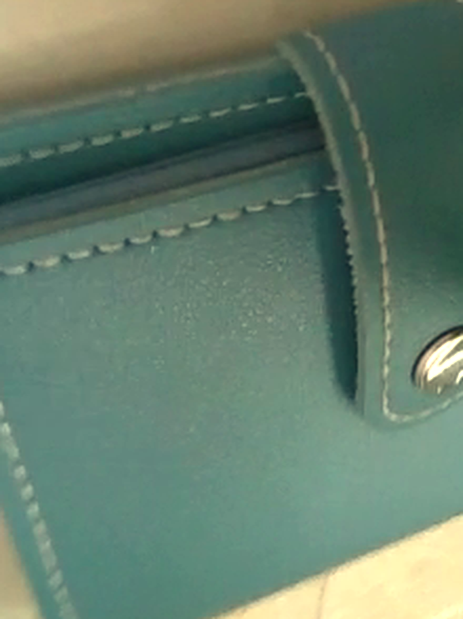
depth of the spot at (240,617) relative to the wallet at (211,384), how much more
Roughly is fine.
around 6 cm
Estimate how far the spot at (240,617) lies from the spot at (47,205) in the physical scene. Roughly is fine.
around 10 cm
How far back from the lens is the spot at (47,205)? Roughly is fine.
around 8 cm
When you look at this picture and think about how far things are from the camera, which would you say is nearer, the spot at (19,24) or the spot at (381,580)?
the spot at (19,24)
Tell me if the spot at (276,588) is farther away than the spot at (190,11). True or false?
true
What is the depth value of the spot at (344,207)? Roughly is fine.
around 8 cm
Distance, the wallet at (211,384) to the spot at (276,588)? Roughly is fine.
around 4 cm
